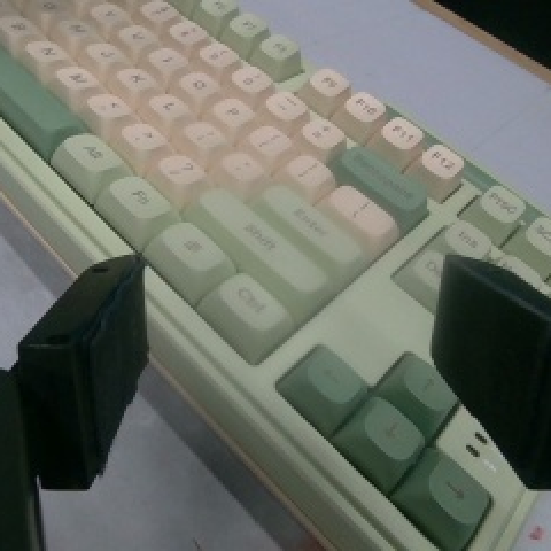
[request] If the image is given a quarter turn counterclockwise, would the green spacebar @ (x=21, y=99) end up above or below the Ctrl key @ (x=239, y=308)?
[reply] below
[request] To wedge a folded napkin into the gap between the green spacebar @ (x=21, y=99) and the Ctrl key @ (x=239, y=308), which side of the green spacebar @ (x=21, y=99) should it go against, from the camera's view: right or left?
[reply] right
[request] To find the keyboard @ (x=150, y=120) in a copy of this photo rotated 180 degrees, should you look on the left or right?
[reply] right
[request] If this photo were turned upside down, which would then appear higher in it: the Ctrl key @ (x=239, y=308) or the green spacebar @ (x=21, y=99)?
[reply] the Ctrl key
